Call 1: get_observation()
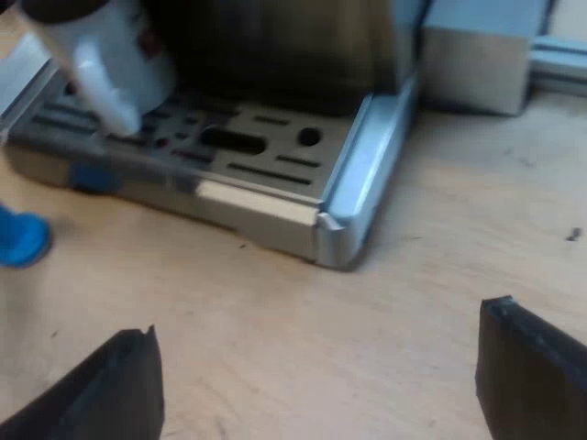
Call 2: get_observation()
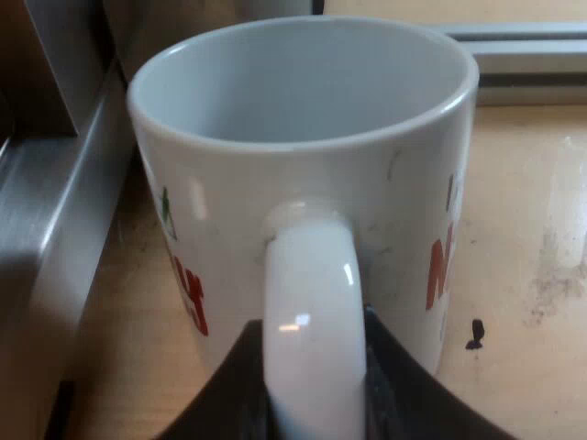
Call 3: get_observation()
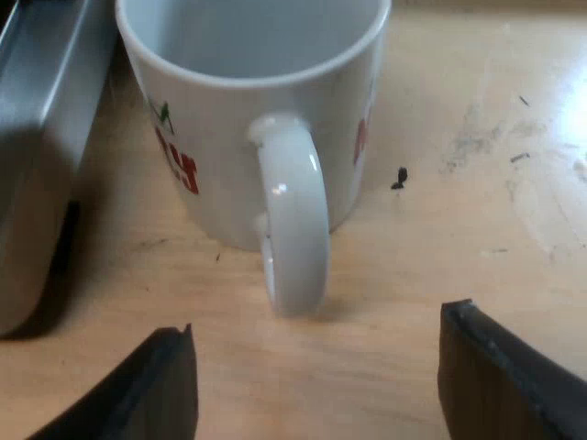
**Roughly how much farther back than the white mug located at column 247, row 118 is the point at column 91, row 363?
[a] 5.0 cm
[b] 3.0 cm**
[a]

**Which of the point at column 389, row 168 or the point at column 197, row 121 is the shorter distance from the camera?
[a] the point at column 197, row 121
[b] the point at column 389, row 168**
[a]

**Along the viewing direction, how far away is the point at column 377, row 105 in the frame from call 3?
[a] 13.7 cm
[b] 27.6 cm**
[b]

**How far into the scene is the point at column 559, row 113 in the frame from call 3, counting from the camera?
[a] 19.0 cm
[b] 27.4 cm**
[b]

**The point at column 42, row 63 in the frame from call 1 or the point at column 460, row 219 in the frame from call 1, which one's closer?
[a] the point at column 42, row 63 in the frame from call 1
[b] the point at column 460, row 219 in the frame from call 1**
[b]

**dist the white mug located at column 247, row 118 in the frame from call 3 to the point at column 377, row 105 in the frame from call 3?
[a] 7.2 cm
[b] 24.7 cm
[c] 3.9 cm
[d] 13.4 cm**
[d]

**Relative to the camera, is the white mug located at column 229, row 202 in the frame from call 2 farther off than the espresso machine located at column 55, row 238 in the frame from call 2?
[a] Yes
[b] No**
[b]

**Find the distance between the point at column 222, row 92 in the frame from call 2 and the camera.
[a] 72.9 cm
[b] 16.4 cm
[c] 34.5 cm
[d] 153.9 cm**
[b]

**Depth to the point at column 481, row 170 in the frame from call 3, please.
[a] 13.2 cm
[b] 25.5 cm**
[b]

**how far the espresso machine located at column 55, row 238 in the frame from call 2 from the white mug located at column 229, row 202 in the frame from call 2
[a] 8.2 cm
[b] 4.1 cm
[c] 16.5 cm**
[a]

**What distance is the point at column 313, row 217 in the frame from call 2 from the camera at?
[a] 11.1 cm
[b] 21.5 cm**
[a]

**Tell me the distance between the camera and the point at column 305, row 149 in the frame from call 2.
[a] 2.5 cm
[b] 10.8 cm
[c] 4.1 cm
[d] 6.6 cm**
[b]

